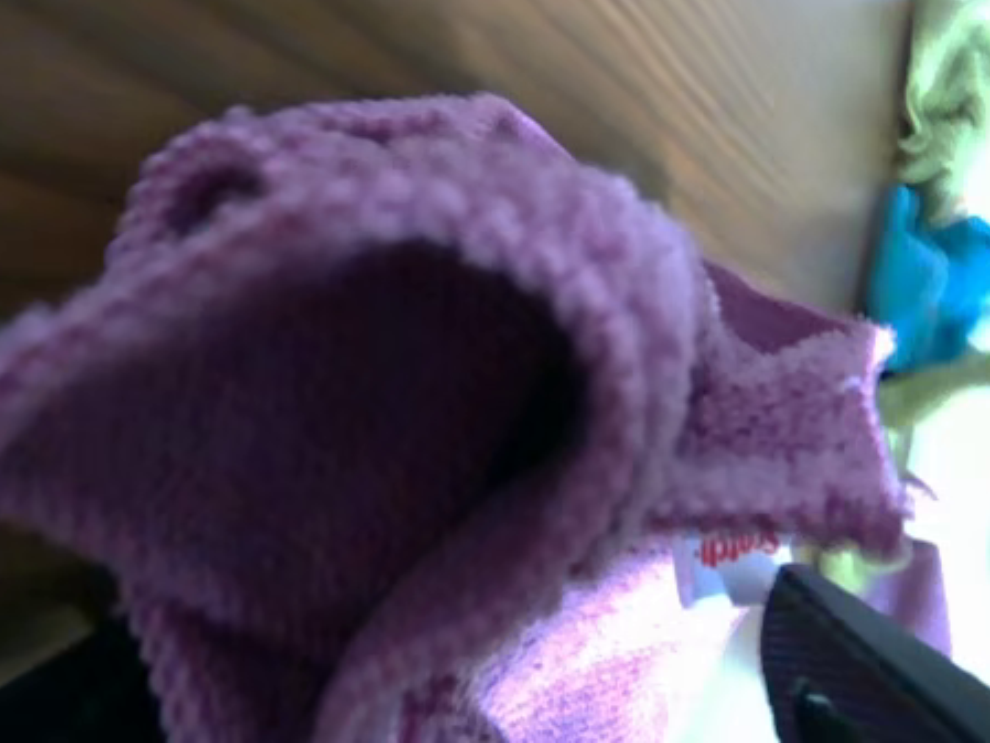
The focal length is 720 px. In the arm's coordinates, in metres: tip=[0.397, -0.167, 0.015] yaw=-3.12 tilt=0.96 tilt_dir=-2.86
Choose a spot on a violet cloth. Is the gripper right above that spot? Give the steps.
Violet cloth: pixel (406, 380)
Where the gripper would land: (331, 530)
Gap right in the image: about -0.022 m, after correcting for the viewing angle (in raw pixels, the point is right of the landing spot)
Gap up in the image: about 0.036 m
Image right, in the arm's axes = (cos(yaw), sin(yaw)) = (cos(-3.12), sin(-3.12)) = (-1.000, -0.022)
Image up, in the arm's axes = (-sin(yaw), cos(yaw)) = (0.022, -1.000)
Move = gap right * image right + gap up * image up = -0.022 * (-1.000, -0.022) + 0.036 * (0.022, -1.000) = (0.023, -0.036) m
Goal = tip + move = (0.397, -0.167) + (0.023, -0.036) = (0.420, -0.203) m
Length of the move = sqrt(0.023^2 + (-0.036)^2) = 0.043 m
Lined up (within 0.02 m)? 0.043 >= 0.02, so no
